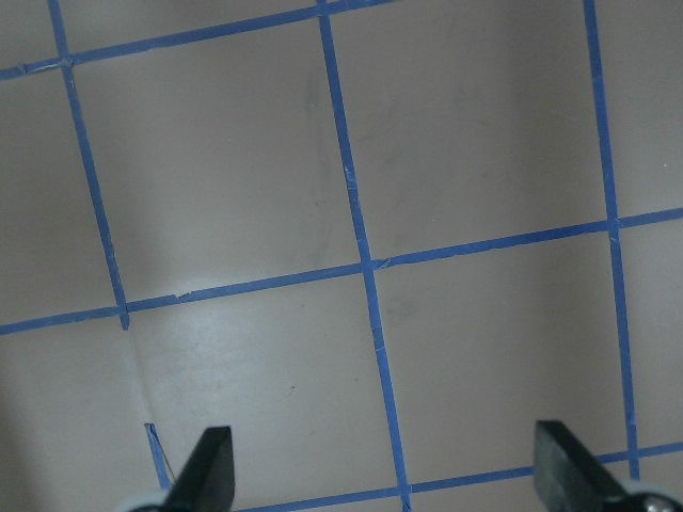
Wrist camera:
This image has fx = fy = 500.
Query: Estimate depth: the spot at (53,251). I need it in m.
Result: 0.484 m.
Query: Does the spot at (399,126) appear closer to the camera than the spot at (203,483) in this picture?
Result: No.
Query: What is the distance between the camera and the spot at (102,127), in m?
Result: 0.466 m.
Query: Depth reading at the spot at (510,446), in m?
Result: 0.509 m.
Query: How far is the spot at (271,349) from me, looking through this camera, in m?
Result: 0.496 m.
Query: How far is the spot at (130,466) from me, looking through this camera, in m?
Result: 0.518 m.
